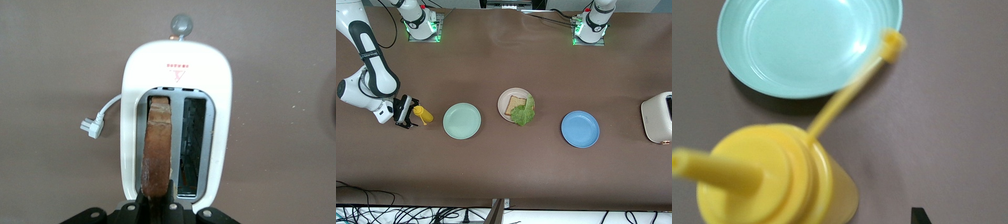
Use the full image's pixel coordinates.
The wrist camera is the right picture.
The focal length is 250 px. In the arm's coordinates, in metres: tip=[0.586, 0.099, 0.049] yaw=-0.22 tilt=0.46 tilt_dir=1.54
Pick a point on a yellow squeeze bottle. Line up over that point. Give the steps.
Yellow squeeze bottle: at (776, 186)
Where the gripper would land: (844, 213)
Error right in the picture ≈ -0.009 m
Error up in the picture ≈ 0.010 m
Picture right, in the arm's axes = (cos(yaw), sin(yaw)) = (cos(-0.22), sin(-0.22)) = (0.976, -0.218)
Picture up, in the arm's axes = (-sin(yaw), cos(yaw)) = (0.218, 0.976)
Move = error right * picture right + error up * picture up = -0.009 * (0.976, -0.218) + 0.010 * (0.218, 0.976) = (-0.007, 0.012) m
New position = tip + move = (0.586, 0.099) + (-0.007, 0.012) = (0.579, 0.111) m
Distance to move = sqrt((-0.007)^2 + 0.012^2) = 0.014 m
Lined up to begin with (within 0.02 m)? 0.014 < 0.02, so yes
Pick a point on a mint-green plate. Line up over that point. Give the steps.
Mint-green plate: at (807, 27)
Where the gripper would land: (844, 213)
Error right in the picture ≈ -0.049 m
Error up in the picture ≈ 0.200 m
Picture right, in the arm's axes = (cos(yaw), sin(yaw)) = (cos(-0.22), sin(-0.22)) = (0.976, -0.218)
Picture up, in the arm's axes = (-sin(yaw), cos(yaw)) = (0.218, 0.976)
Move = error right * picture right + error up * picture up = -0.049 * (0.976, -0.218) + 0.200 * (0.218, 0.976) = (-0.004, 0.206) m
New position = tip + move = (0.586, 0.099) + (-0.004, 0.206) = (0.582, 0.305) m
Distance to move = sqrt((-0.004)^2 + 0.206^2) = 0.206 m
Lined up to begin with (within 0.02 m)? 0.206 >= 0.02, so no
